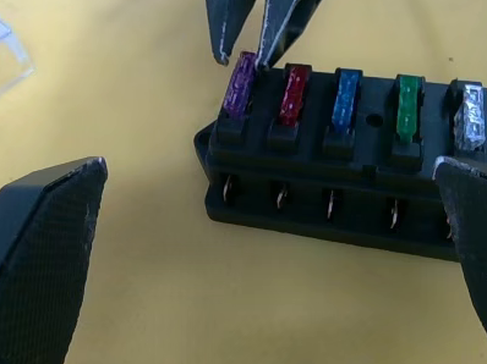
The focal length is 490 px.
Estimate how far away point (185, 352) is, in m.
0.135
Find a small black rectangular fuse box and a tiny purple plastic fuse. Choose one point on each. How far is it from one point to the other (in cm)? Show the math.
Small black rectangular fuse box: pixel (323, 154), depth ≈ 13.7 cm
Tiny purple plastic fuse: pixel (239, 92), depth ≈ 14.8 cm
Offset across the image ≈ 3.0 cm
Depth offset = 14.8 - 13.7 = 1.1 cm
Straight-line distance = √(offset across the image² + depth offset²) = √(3.0² + 1.1²) = 3.2 cm
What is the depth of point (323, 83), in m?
0.151
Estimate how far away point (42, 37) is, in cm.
21.9
